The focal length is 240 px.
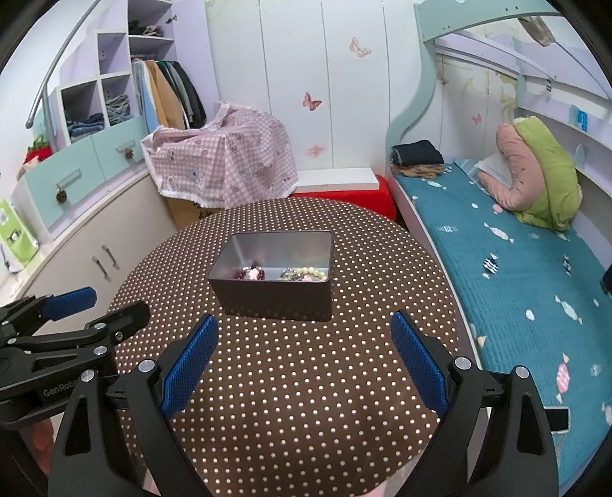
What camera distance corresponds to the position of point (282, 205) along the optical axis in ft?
1.744

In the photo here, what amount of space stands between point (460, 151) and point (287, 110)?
4.273 feet

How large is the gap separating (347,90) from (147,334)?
5.344ft

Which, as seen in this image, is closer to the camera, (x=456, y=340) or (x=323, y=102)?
(x=456, y=340)

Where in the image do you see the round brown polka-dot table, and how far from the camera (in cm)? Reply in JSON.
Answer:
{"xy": [306, 401], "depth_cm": 20.2}

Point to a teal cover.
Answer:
(516, 275)

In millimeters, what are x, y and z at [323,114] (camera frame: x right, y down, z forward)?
(140, -943, 1388)

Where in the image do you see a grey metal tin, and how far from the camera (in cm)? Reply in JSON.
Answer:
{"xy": [273, 298], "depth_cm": 26.4}

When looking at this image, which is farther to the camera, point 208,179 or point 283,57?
point 283,57

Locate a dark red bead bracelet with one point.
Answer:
(252, 272)

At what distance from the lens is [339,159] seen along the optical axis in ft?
5.199

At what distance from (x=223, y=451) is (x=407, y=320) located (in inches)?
8.41

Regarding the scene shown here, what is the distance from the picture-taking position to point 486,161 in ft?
3.461

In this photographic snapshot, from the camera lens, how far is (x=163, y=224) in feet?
3.492

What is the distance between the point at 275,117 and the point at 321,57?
0.539 metres

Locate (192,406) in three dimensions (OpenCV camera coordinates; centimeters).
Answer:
(-12.0, 16.7, 20.0)

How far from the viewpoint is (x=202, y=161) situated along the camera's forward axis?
889 millimetres

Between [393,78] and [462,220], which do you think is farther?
[393,78]

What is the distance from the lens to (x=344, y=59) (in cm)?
111.6

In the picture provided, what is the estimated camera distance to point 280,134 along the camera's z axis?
4.335 ft

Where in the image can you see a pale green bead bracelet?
[306, 271]

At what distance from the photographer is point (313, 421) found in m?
0.184
